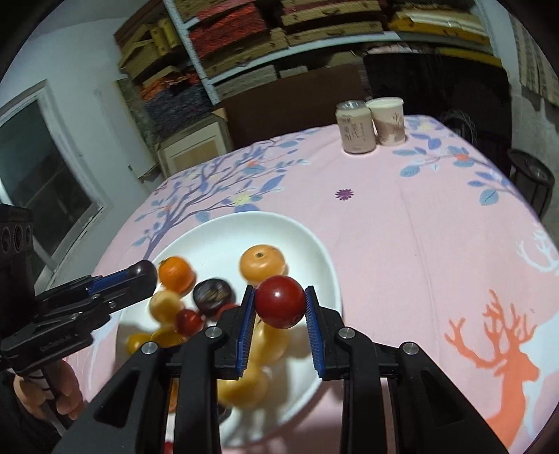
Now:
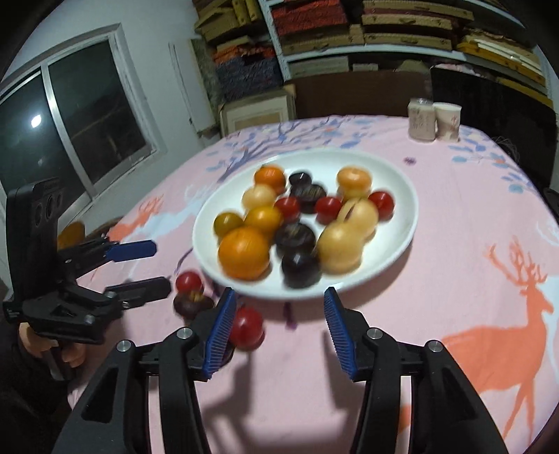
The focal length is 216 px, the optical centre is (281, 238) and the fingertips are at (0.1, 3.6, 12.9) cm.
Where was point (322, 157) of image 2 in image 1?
[233, 225]
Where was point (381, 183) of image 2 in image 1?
[297, 255]
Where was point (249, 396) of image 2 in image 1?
out of view
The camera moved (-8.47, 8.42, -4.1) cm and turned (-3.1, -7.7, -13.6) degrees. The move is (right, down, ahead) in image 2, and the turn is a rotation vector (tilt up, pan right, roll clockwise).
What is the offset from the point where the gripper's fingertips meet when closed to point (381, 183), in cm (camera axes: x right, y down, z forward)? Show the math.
In image 1: (297, 255)
Lens distortion: too large to triangulate
Depth ≈ 24.6 cm
Right of the camera ≈ 12.7 cm
Down from the camera ≈ -6.9 cm
From the fingertips = (right, down, depth) − fingertips = (12.7, -6.9, 24.6) − (0.1, 3.6, 12.9) = (12.6, -10.5, 11.7) cm
Between the fingers? no
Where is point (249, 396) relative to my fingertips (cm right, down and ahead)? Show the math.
In image 1: out of view, so can't triangulate
Depth ≈ 12.6 cm
Right of the camera ≈ -2.4 cm
Down from the camera ≈ 11.7 cm
From the fingertips = (right, down, depth) − fingertips = (-2.4, 11.7, 12.6) − (0.1, 3.6, 12.9) = (-2.5, 8.1, -0.3) cm
Between the fingers? no
